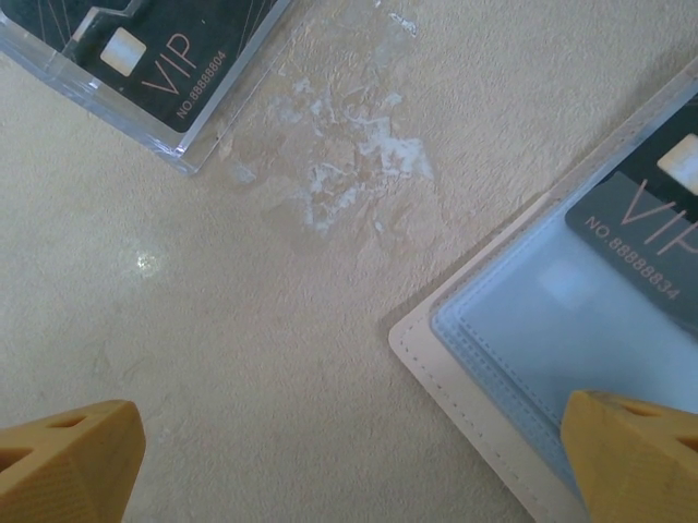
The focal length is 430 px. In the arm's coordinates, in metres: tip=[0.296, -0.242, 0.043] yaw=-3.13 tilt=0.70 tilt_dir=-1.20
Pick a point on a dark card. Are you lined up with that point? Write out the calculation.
Dark card: at (650, 218)
Spot straight below the gripper: (374, 398)
Gap right in the picture ≈ 0.068 m
Gap up in the picture ≈ 0.044 m
Picture right, in the arm's axes = (cos(yaw), sin(yaw)) = (cos(-3.13), sin(-3.13)) = (-1.000, -0.012)
Picture up, in the arm's axes = (-sin(yaw), cos(yaw)) = (0.012, -1.000)
Move = gap right × picture right + gap up × picture up = 0.068 × (-1.000, -0.012) + 0.044 × (0.012, -1.000) = (-0.067, -0.045) m
Target = tip + move = (0.296, -0.242) + (-0.067, -0.045) = (0.229, -0.287) m
Length of the move = √((-0.067)² + (-0.045)²) = 0.081 m
Lined up (within 0.02 m)? 0.081 ≥ 0.02, so no
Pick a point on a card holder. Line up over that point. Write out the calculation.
Card holder: at (491, 349)
Spot straight below the gripper: (374, 398)
Gap right in the picture ≈ 0.032 m
Gap up in the picture ≈ 0.014 m
Picture right, in the arm's axes = (cos(yaw), sin(yaw)) = (cos(-3.13), sin(-3.13)) = (-1.000, -0.012)
Picture up, in the arm's axes = (-sin(yaw), cos(yaw)) = (0.012, -1.000)
Move = gap right × picture right + gap up × picture up = 0.032 × (-1.000, -0.012) + 0.014 × (0.012, -1.000) = (-0.032, -0.014) m
Target = tip + move = (0.296, -0.242) + (-0.032, -0.014) = (0.264, -0.256) m
Length of the move = √((-0.032)² + (-0.014)²) = 0.035 m
Lined up before moving (within 0.02 m)? 0.035 ≥ 0.02, so no
